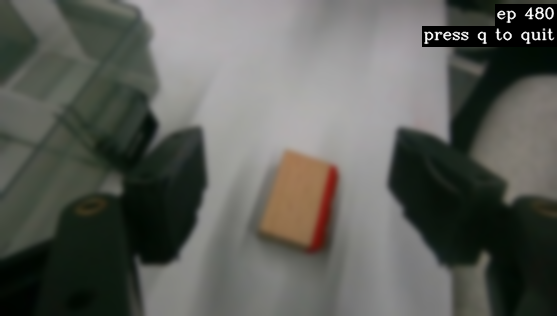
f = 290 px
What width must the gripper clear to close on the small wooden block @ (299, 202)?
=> 2.5 centimetres or so.
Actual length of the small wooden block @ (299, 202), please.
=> Maybe 3.6 centimetres.
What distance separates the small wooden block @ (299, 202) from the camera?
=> About 11.1 centimetres from the camera.
